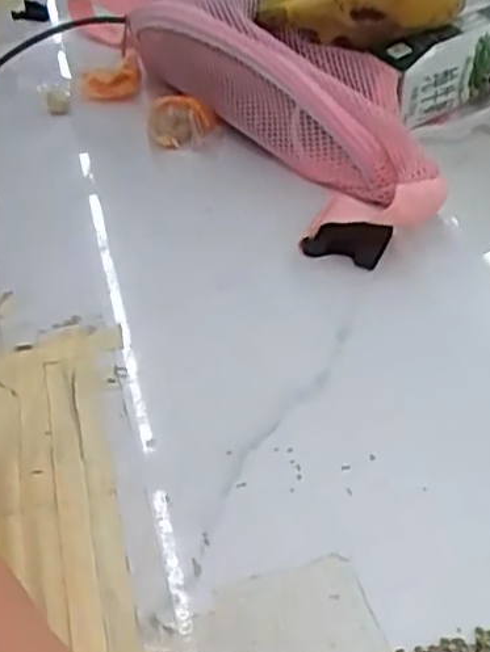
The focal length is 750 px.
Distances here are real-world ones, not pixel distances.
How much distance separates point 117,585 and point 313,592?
0.076 meters

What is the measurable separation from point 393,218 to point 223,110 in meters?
0.160

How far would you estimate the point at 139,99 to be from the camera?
0.571m

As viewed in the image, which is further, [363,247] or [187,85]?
[187,85]

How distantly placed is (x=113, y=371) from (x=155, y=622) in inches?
5.28

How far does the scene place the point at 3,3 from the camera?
723 millimetres

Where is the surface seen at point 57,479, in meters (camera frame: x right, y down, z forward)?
(-0.081, 0.066, 0.317)

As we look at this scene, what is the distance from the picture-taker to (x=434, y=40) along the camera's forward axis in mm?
514

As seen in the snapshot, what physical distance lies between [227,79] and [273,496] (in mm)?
287

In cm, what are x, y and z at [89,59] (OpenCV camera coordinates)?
(-13.5, -23.1, 66.6)

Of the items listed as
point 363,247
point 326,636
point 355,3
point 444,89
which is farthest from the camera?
point 444,89

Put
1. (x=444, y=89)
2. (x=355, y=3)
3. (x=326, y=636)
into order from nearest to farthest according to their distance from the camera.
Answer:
(x=326, y=636) < (x=355, y=3) < (x=444, y=89)

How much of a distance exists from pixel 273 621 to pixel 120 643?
0.058 metres

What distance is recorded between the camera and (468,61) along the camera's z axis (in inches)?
20.14

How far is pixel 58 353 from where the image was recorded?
380mm

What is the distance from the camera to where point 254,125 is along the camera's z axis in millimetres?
495

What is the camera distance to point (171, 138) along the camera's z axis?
51.5 centimetres

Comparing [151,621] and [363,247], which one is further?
[363,247]

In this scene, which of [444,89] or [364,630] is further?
[444,89]

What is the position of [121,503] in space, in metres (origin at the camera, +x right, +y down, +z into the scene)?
(-0.053, 0.076, 0.316)

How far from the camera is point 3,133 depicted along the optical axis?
537mm

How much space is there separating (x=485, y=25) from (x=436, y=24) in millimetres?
43

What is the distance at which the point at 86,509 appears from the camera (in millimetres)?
310
